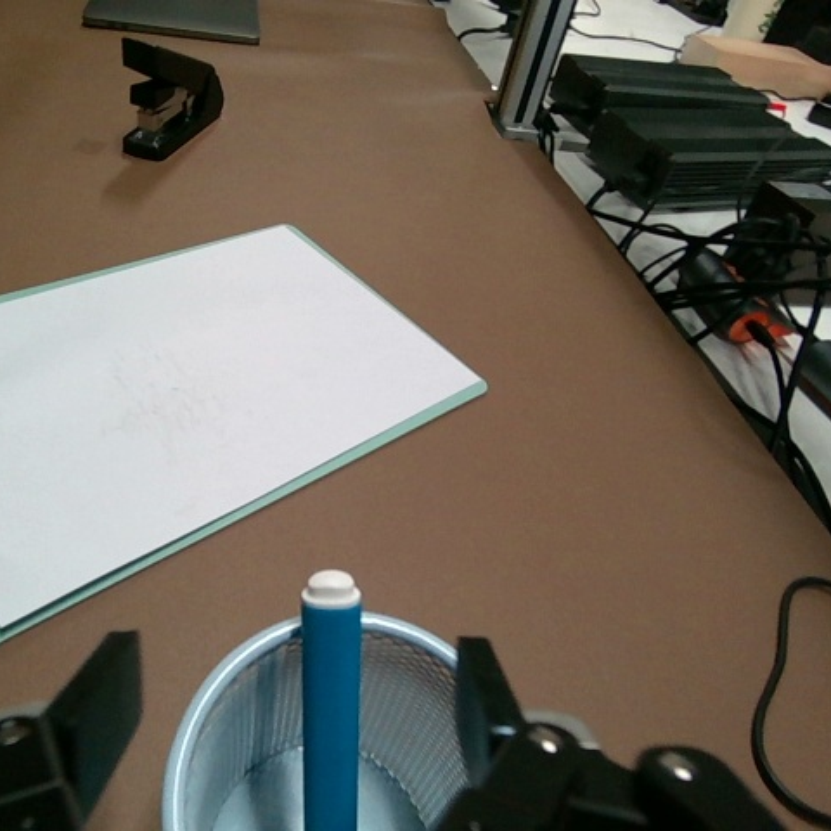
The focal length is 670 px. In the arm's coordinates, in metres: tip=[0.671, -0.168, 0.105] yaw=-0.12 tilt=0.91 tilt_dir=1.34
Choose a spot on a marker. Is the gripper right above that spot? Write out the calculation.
Marker: pixel (331, 710)
Spot straight below the gripper: (300, 674)
Gap right in the picture ≈ 0.009 m
Gap up in the picture ≈ -0.007 m
Picture right, in the arm's axes = (cos(yaw), sin(yaw)) = (cos(-0.12), sin(-0.12)) = (0.993, -0.120)
Picture up, in the arm's axes = (-sin(yaw), cos(yaw)) = (0.120, 0.993)
Move = gap right × picture right + gap up × picture up = 0.009 × (0.993, -0.120) + (-0.007) × (0.120, 0.993) = (0.008, -0.008) m
Target = tip + move = (0.671, -0.168) + (0.008, -0.008) = (0.679, -0.176) m
Distance to move = √(0.008² + (-0.008)²) = 0.011 m
Lined up (within 0.02 m)? 0.011 < 0.02, so yes
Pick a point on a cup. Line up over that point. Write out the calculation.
Cup: pixel (220, 717)
Spot straight below the gripper: (300, 674)
Gap right in the picture ≈ -0.020 m
Gap up in the picture ≈ -0.003 m
Picture right, in the arm's axes = (cos(yaw), sin(yaw)) = (cos(-0.12), sin(-0.12)) = (0.993, -0.120)
Picture up, in the arm's axes = (-sin(yaw), cos(yaw)) = (0.120, 0.993)
Move = gap right × picture right + gap up × picture up = -0.020 × (0.993, -0.120) + (-0.003) × (0.120, 0.993) = (-0.020, -0.001) m
Target = tip + move = (0.671, -0.168) + (-0.020, -0.001) = (0.651, -0.169) m
Distance to move = √((-0.020)² + (-0.001)²) = 0.02002 m
Lined up before the move (within 0.02 m)? 0.02002 ≥ 0.02, so no
